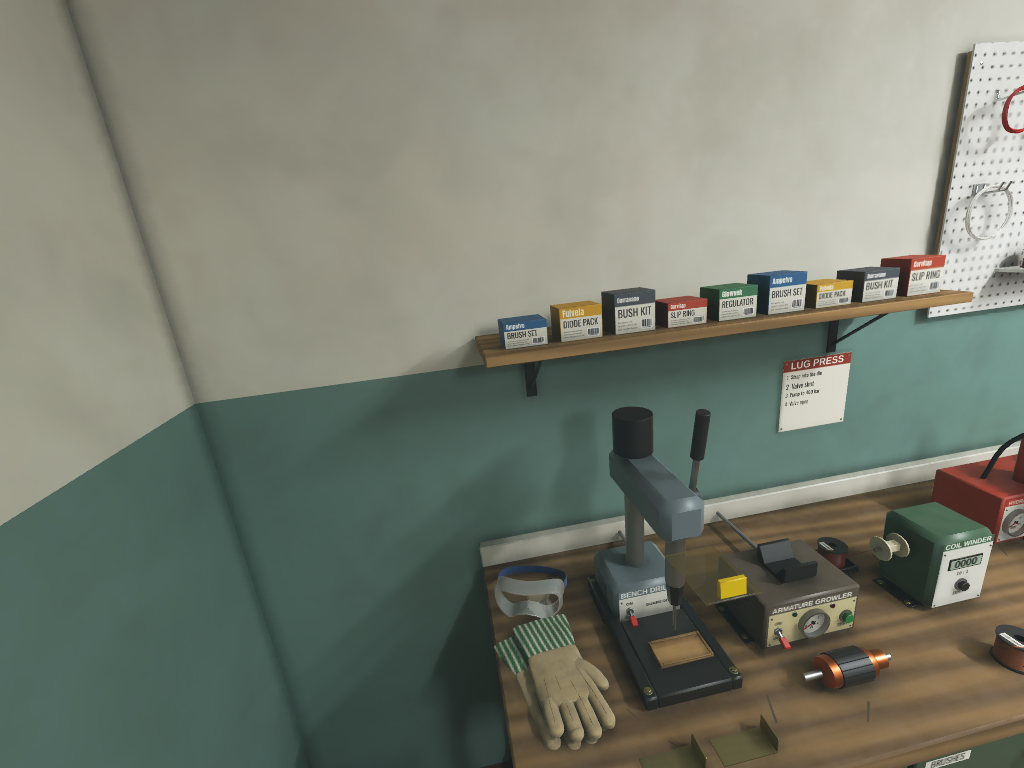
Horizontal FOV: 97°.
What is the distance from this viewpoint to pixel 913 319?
1.216 metres

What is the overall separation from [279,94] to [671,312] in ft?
2.802

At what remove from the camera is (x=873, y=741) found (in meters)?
0.700

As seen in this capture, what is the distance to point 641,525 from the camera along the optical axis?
0.945 metres

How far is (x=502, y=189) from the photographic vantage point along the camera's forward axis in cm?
95.6

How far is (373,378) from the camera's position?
1.020 metres

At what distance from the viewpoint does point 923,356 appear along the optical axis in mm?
1255

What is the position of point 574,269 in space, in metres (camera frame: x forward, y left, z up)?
(1.028, -0.143, 0.261)

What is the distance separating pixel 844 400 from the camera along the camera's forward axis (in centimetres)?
124.4

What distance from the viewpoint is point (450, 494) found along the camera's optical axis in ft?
3.710

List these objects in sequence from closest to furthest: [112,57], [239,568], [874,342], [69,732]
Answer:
1. [69,732]
2. [112,57]
3. [239,568]
4. [874,342]

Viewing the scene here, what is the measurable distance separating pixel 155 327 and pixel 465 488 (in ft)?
2.403

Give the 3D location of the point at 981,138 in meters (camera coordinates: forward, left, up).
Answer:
(1.077, -1.122, 0.587)

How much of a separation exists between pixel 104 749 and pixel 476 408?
0.802m

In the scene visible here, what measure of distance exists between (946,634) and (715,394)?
627mm

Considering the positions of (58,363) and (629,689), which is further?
(629,689)

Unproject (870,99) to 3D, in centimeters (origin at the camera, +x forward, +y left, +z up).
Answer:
(103.4, -82.2, 65.3)

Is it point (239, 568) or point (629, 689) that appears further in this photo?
point (239, 568)

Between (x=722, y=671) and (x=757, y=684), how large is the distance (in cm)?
6.7

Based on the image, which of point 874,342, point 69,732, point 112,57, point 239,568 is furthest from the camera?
point 874,342

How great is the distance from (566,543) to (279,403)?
0.784 m

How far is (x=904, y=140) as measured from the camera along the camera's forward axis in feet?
3.525

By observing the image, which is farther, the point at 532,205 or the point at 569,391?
the point at 569,391
